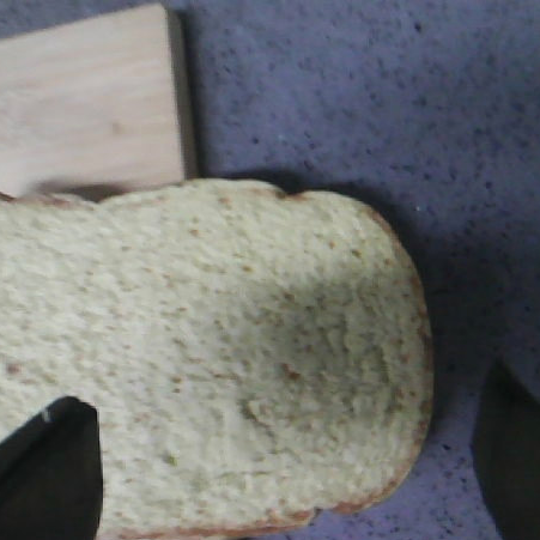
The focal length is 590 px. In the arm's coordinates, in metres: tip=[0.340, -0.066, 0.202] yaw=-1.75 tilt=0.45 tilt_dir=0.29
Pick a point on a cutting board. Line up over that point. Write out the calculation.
Cutting board: pixel (74, 104)
Going straight down, the gripper lands at: (333, 383)
Gap right in the image ≈ -0.091 m
Gap up in the image ≈ 0.098 m
Image right, in the arm's axes = (cos(yaw), sin(yaw)) = (cos(-1.75), sin(-1.75)) = (-0.178, -0.984)
Image up, in the arm's axes = (-sin(yaw), cos(yaw)) = (0.984, -0.178)
Move = gap right × image right + gap up × image up = -0.091 × (-0.178, -0.984) + 0.098 × (0.984, -0.178) = (0.113, 0.072) m
New position = tip + move = (0.340, -0.066) + (0.113, 0.072) = (0.453, 0.006) m
Length of the move = √(0.113² + 0.072²) = 0.134 m
Lined up before moving (within 0.02 m)? 0.134 ≥ 0.02, so no
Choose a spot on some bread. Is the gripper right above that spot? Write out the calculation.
Bread: pixel (240, 326)
Going straight down, the gripper lands at: (333, 383)
Gap right in the image ≈ -0.028 m
Gap up in the image ≈ 0.018 m
Image right, in the arm's axes = (cos(yaw), sin(yaw)) = (cos(-1.75), sin(-1.75)) = (-0.178, -0.984)
Image up, in the arm's axes = (-sin(yaw), cos(yaw)) = (0.984, -0.178)
Move = gap right × image right + gap up × image up = -0.028 × (-0.178, -0.984) + 0.018 × (0.984, -0.178) = (0.023, 0.024) m
New position = tip + move = (0.340, -0.066) + (0.023, 0.024) = (0.363, -0.042) m
Length of the move = √(0.023² + 0.024²) = 0.033 m
Lined up (within 0.02 m)? 0.033 ≥ 0.02, so no
